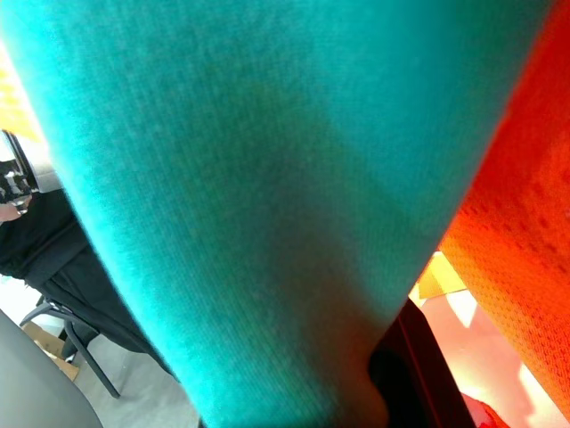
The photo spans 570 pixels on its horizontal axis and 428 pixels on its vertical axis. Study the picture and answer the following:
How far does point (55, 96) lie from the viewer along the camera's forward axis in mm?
38

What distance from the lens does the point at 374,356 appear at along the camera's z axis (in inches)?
2.43

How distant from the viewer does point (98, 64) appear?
1.48 inches

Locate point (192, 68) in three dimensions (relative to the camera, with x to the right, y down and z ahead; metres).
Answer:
(-0.010, -0.017, 0.041)

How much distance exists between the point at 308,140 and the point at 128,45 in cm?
2.4

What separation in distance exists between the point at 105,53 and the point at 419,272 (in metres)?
0.058

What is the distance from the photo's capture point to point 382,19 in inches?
1.75

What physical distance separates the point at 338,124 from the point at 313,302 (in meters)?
0.027

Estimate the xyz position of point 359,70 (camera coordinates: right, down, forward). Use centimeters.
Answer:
(1.0, -1.9, 4.6)

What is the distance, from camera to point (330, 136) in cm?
4.9

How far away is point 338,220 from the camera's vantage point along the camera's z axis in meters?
0.053

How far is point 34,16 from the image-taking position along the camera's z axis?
36 millimetres

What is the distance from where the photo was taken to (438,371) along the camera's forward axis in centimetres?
6.1

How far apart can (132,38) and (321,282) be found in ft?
0.134

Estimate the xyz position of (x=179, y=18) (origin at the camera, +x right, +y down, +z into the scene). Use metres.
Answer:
(-0.011, -0.022, 0.038)

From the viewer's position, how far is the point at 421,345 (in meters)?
0.063
